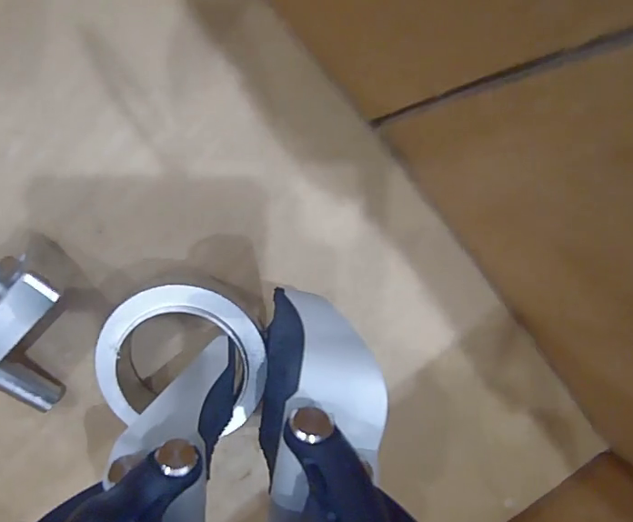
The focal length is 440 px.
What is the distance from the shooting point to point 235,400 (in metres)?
0.118

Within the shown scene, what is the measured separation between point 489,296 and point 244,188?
0.270ft

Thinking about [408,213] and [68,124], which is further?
[408,213]

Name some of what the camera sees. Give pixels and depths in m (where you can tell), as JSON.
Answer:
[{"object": "metal ring", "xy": [107, 357]}, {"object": "small L-shaped metal bracket", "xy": [2, 332], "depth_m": 0.094}]

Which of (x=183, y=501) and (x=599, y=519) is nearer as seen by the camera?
(x=183, y=501)

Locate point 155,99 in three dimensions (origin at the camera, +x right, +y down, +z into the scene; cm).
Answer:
(-4.3, -4.3, 11.4)

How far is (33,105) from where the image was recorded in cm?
10.8

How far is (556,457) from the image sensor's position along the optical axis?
16.3 cm

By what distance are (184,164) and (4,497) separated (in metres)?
0.127

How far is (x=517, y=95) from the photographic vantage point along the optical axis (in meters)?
0.077

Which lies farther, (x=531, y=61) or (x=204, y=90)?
(x=204, y=90)

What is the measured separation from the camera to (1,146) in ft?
0.351

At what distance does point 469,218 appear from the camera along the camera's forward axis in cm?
12.4

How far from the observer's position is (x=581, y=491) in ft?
0.526

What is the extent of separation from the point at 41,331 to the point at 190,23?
0.094 m

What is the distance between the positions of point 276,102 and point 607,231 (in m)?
0.081

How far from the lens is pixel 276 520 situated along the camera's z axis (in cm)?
8.6

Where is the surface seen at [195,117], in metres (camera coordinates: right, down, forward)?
(-0.033, -0.038, 0.117)
